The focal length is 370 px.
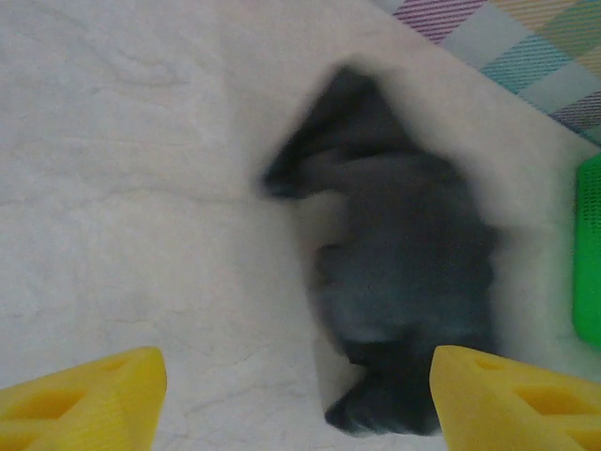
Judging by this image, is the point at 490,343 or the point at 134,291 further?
the point at 134,291

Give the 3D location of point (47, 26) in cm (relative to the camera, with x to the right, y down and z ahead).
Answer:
(-22.3, -18.0, 32.8)

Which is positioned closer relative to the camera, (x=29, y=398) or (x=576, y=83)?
(x=29, y=398)

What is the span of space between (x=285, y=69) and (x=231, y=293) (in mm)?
259

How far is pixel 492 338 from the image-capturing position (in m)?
0.240

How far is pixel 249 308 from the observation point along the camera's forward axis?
13.79 inches

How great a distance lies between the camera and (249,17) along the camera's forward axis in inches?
16.39

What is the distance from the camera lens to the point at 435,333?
23.7 cm

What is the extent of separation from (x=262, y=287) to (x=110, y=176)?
0.562ft

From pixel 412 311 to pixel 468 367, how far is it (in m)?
0.170

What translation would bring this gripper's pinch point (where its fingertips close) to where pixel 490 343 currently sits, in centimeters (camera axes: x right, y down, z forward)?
(12.8, 4.2, 14.8)

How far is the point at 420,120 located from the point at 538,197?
0.791 feet

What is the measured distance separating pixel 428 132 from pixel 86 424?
1.681ft

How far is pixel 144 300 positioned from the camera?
315 mm

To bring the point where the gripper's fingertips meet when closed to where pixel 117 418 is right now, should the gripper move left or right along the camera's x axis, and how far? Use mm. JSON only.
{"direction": "left", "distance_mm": 35}

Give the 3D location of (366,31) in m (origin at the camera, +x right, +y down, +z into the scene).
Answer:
(0.096, -0.260, 0.488)

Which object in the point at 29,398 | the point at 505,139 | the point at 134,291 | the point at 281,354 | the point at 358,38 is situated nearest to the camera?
the point at 29,398

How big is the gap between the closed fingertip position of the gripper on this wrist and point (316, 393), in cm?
29.7

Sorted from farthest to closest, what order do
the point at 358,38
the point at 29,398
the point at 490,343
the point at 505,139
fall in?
the point at 505,139 > the point at 358,38 > the point at 490,343 > the point at 29,398

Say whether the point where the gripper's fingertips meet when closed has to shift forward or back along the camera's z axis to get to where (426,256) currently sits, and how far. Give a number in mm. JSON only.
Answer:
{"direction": "forward", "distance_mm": 138}

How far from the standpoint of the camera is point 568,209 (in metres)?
0.591

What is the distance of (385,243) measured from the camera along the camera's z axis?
0.243m

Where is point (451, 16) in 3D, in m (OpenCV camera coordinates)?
(0.218, -0.294, 0.510)

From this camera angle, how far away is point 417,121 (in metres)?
0.492

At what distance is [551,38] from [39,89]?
630 mm

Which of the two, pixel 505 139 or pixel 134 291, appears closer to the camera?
pixel 134 291

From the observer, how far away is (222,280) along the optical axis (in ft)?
1.133
